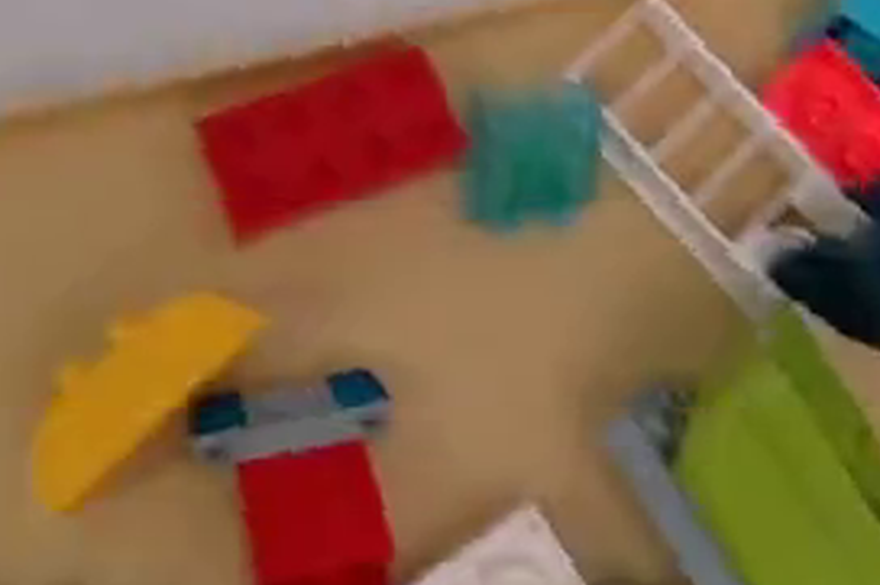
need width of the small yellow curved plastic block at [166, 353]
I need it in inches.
0.8 in
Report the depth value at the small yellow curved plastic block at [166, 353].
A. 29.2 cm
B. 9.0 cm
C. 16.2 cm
A. 29.2 cm
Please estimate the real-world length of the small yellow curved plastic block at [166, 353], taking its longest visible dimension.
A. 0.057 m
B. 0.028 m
A. 0.057 m
